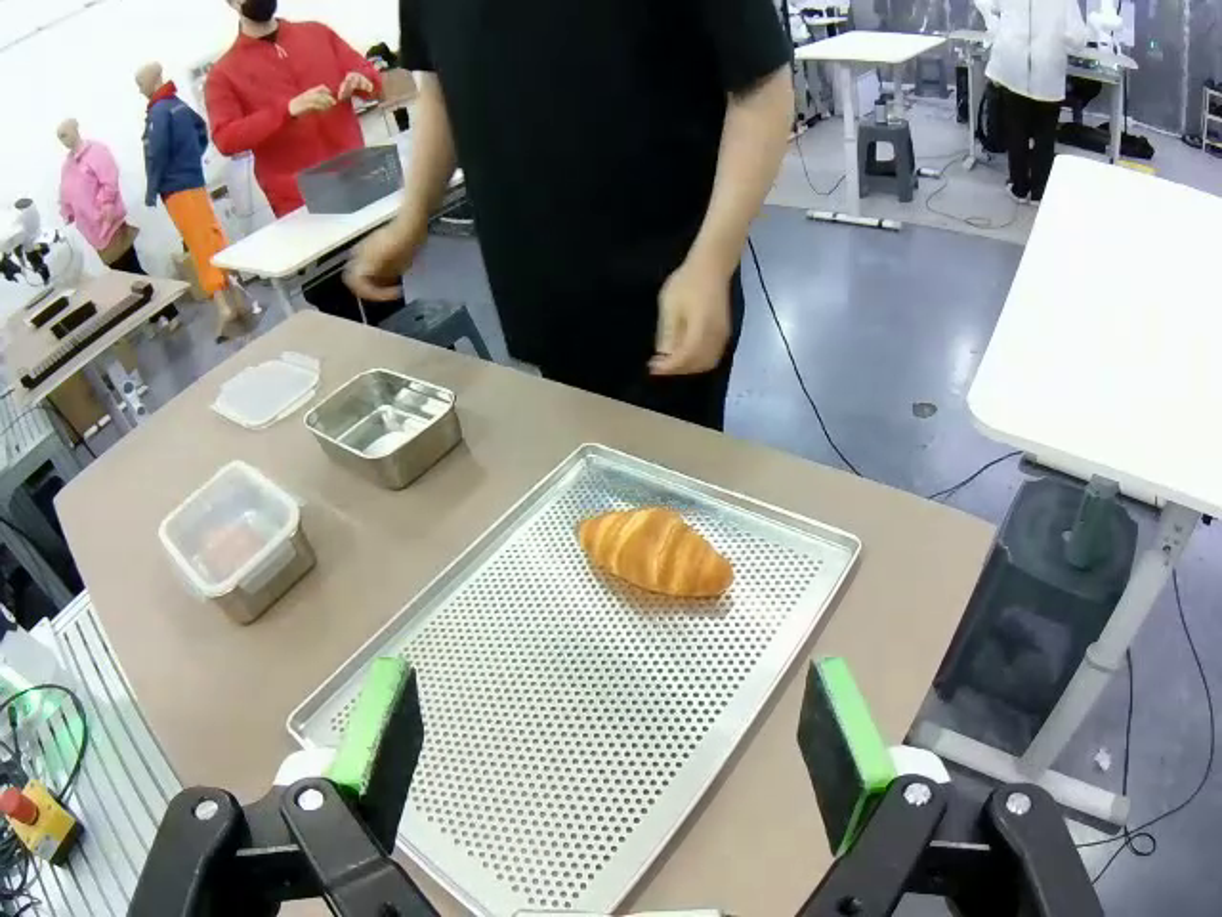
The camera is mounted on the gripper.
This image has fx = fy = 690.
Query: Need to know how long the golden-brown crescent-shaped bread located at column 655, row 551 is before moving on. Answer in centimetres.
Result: 12.9 cm
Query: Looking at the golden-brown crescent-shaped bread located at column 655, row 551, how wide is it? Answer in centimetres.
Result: 7.4 cm
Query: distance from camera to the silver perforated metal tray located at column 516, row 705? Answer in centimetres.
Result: 50.1 cm
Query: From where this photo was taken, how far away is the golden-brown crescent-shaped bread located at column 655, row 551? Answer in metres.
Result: 0.540 m
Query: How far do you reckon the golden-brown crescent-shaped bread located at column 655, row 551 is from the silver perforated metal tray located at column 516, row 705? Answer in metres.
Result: 0.162 m
